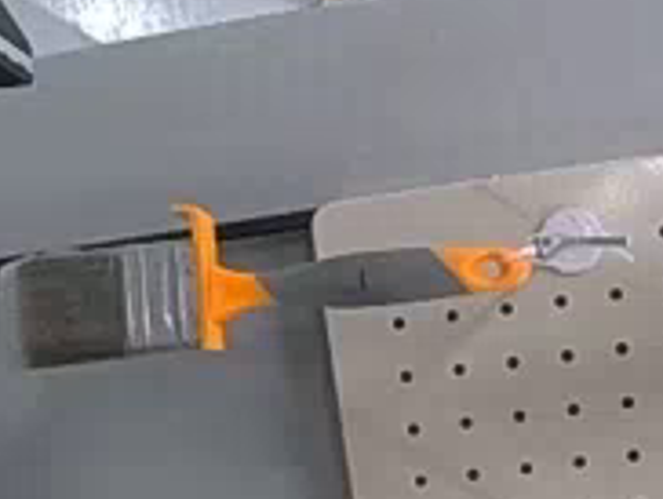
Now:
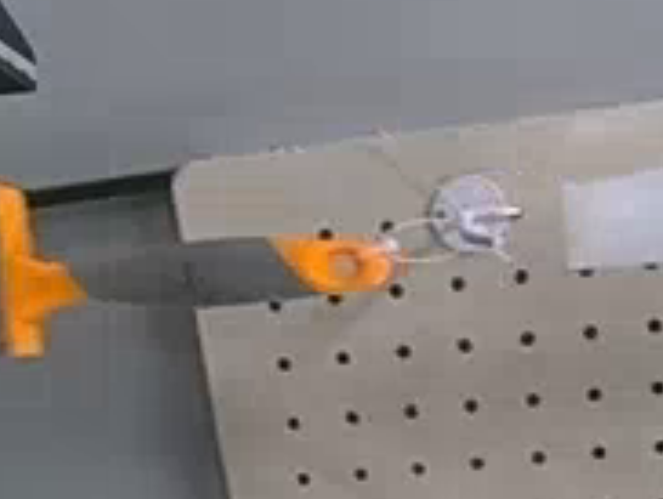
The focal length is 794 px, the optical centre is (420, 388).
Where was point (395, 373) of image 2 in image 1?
[505, 382]
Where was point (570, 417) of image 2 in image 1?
[661, 417]
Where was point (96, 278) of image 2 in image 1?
[281, 284]
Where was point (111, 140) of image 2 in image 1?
[251, 189]
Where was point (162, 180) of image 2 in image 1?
[303, 218]
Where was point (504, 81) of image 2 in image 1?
[592, 134]
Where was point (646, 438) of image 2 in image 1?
out of view
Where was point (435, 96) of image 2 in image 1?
[533, 147]
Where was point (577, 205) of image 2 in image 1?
out of view
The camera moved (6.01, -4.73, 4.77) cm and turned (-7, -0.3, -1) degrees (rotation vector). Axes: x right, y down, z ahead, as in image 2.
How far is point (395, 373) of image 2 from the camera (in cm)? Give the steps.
Same point in image 1: (505, 382)
Lens distortion: small
Without the rotation = (505, 382) rotated by (7, 0.3, 1) degrees = (511, 286)
Disparity in x = 511 - 395 = 116 px
Pixels from centre = 511 - 420 = 91 px
Depth = (focal length * move right - pixels from centre * move ahead) / disparity = (794 * 6.01 - 91 * 4.77) / 116 = (4771.94 - 434.07) / 116 = 4337.87 / 116 = 37.4 cm
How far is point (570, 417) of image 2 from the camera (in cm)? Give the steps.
Same point in image 1: (661, 417)
Lens distortion: small
Without the rotation = (661, 417) rotated by (7, 0.3, 1) degrees = (667, 324)
Disparity in x = 667 - 570 = 97 px
Pixels from centre = 667 - 420 = 247 px
Depth = (focal length * move right - pixels from centre * move ahead) / disparity = (794 * 6.01 - 247 * 4.77) / 97 = (4771.94 - 1178.19) / 97 = 3593.75 / 97 = 37.0 cm
